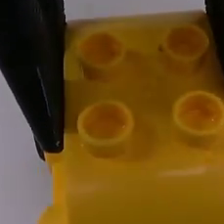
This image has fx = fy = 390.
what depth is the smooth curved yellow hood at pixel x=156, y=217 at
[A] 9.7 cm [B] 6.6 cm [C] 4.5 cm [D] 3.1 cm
[B] 6.6 cm

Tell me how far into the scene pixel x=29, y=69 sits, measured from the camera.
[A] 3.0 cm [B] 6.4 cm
[B] 6.4 cm

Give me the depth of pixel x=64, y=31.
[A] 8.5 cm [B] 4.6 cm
[A] 8.5 cm

